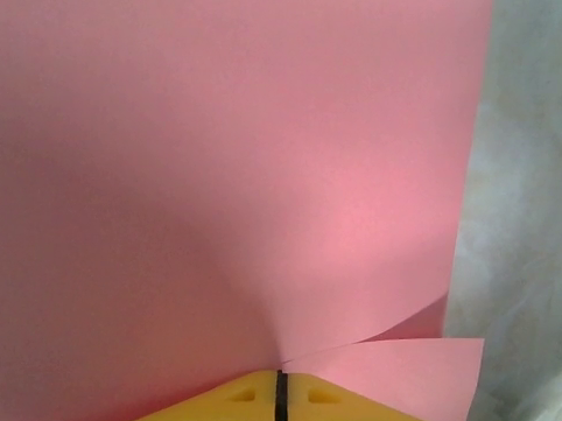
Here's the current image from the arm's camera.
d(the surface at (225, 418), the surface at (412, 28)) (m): 0.08
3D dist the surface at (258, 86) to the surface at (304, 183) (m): 0.02
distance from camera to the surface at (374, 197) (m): 0.10
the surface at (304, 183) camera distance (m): 0.09
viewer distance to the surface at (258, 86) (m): 0.08
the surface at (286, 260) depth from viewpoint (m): 0.09
